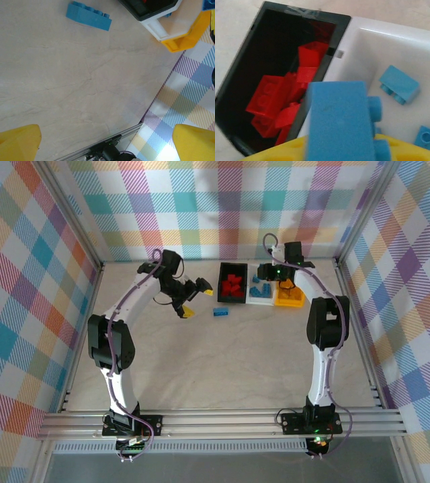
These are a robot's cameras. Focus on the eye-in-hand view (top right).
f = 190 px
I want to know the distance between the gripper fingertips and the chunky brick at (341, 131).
Estimated at 0.040 m.
